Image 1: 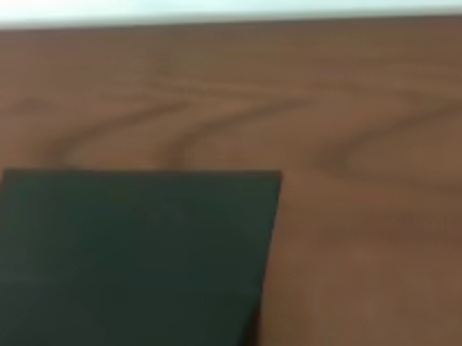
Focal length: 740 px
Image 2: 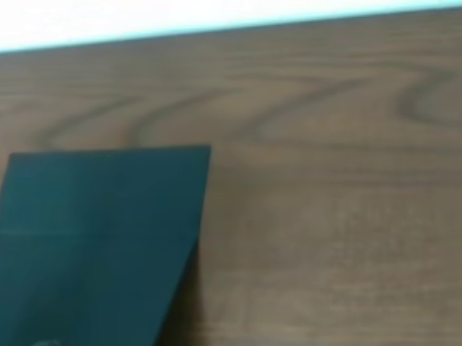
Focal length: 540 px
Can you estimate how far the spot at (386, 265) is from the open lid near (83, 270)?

23.2 cm

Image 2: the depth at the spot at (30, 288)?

44.0 cm

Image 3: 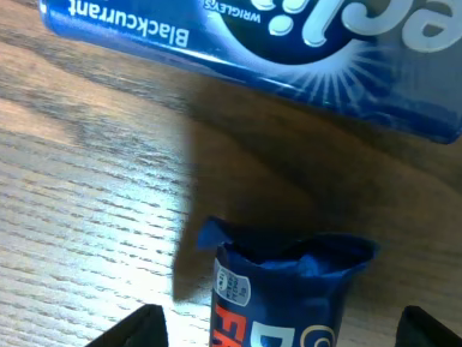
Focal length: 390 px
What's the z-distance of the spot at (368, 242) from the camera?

9.4 cm

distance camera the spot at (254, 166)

9.5 cm

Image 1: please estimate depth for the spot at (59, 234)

50.7 cm

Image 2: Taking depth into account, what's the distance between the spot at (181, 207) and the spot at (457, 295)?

22.5 cm

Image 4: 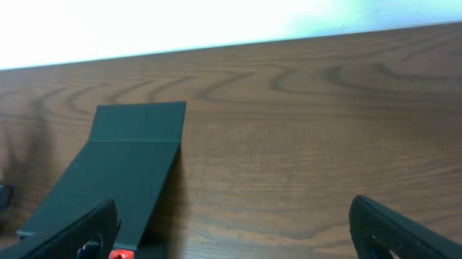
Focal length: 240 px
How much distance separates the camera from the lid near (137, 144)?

43.7 cm

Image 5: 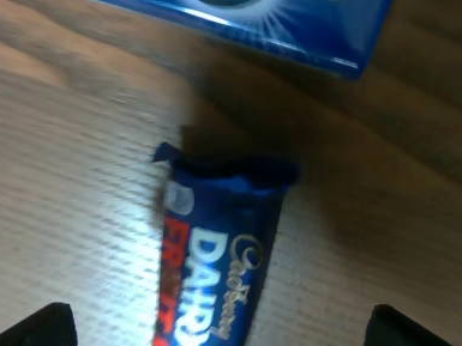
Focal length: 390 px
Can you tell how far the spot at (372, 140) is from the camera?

11.1 cm

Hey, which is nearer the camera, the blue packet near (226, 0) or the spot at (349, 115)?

The blue packet near (226, 0)

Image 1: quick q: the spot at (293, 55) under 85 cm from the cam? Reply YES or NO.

YES

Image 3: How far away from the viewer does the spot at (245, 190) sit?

9.7 cm

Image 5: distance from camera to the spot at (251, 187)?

10.1 cm

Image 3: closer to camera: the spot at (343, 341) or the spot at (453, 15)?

The spot at (453, 15)

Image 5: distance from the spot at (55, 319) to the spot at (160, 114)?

6.3 cm

